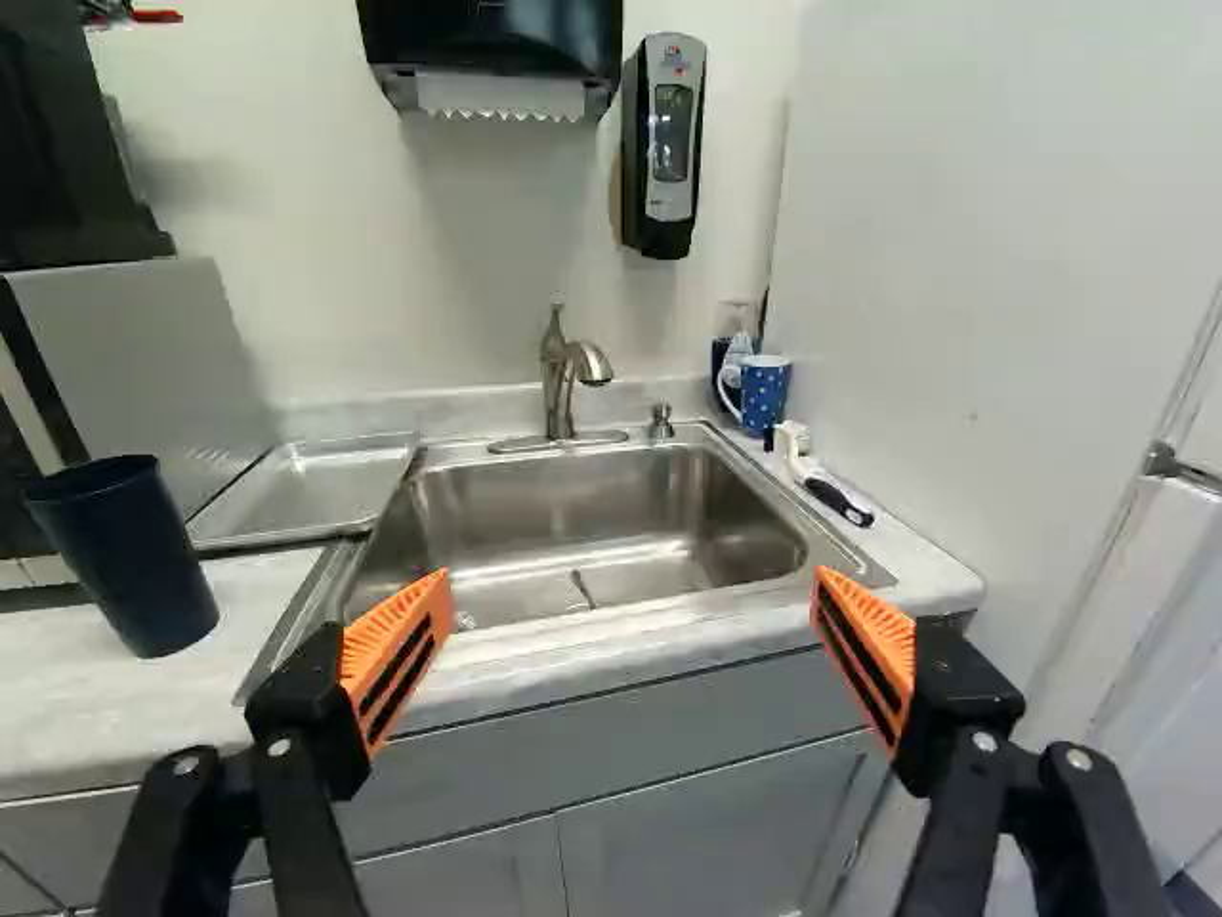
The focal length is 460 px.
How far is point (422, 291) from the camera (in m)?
0.788
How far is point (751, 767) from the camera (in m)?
0.533
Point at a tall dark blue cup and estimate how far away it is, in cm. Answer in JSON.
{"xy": [107, 514], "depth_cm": 34.5}
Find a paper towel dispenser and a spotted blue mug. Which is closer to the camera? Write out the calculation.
Paper towel dispenser: at (468, 58), depth ≈ 51.4 cm
Spotted blue mug: at (766, 373), depth ≈ 80.2 cm
Compare the depths: 51.4 < 80.2
Closer: paper towel dispenser
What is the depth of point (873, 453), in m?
0.646
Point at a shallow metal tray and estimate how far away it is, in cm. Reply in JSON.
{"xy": [325, 488], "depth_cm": 69.6}
